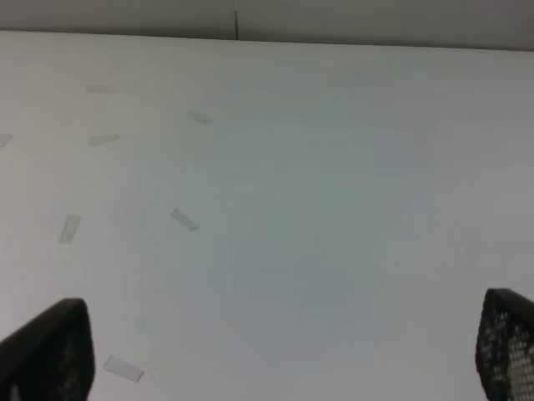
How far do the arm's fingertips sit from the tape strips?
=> Roughly 35.3cm
